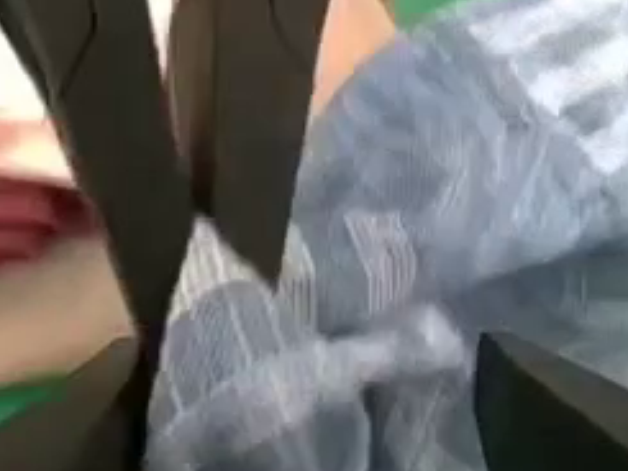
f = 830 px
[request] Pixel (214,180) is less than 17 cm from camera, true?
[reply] Yes
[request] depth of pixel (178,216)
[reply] Approximately 10 cm
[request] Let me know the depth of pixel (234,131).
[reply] Approximately 11 cm
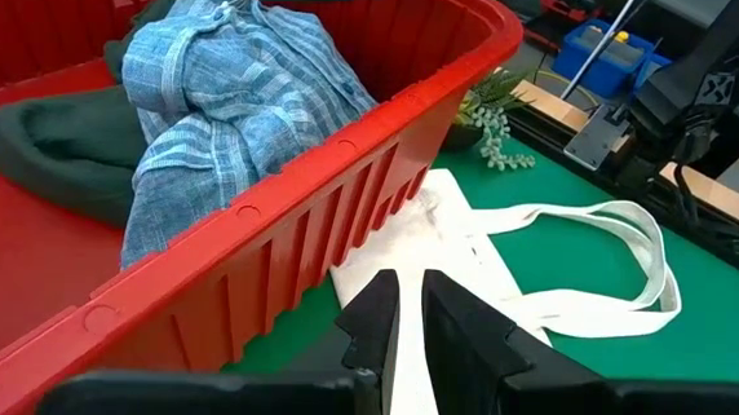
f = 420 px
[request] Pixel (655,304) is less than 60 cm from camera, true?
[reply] Yes
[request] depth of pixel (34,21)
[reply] Approximately 46 cm
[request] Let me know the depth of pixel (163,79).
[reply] Approximately 30 cm
